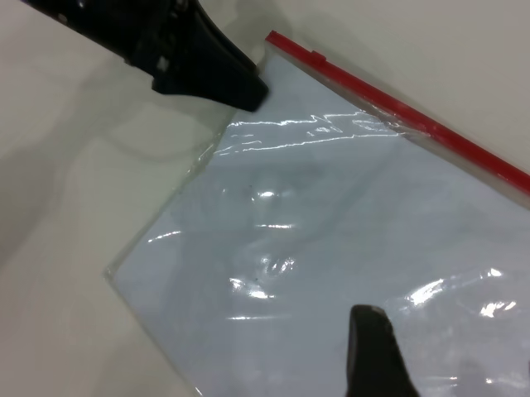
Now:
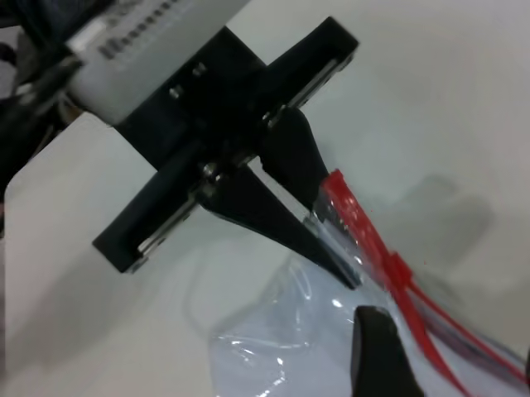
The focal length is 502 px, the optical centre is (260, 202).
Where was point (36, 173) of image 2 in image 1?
out of view
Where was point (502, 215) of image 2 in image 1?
[362, 69]
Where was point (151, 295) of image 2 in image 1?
[67, 217]
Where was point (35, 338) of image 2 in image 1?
out of view
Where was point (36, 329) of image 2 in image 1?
out of view
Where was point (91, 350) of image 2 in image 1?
[16, 282]
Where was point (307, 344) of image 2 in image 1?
[229, 209]
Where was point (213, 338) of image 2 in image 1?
[141, 233]
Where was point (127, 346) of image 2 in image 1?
[54, 267]
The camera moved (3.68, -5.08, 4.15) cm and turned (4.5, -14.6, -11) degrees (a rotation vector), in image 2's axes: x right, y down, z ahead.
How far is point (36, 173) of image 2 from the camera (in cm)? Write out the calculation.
In image 1: out of view, so can't triangulate
Depth: about 67.0 cm
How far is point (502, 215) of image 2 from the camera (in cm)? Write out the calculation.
In image 1: (362, 69)
Lens distortion: small
Corrected for the turn = (362, 69) rotated by (-4.5, 14.6, 11) degrees = (525, 136)
Disparity in y = 136 - 215 = -79 px
Pixels from centre = 136 - 202 = -66 px
Depth = (focal length * move down - pixels from centre * move ahead) / disparity = (502 * (-5.08) - (-66) * 4.15) / (-79) = (-2550.16 - (-273.9)) / (-79) = -2276.26 / (-79) = 28.8 cm
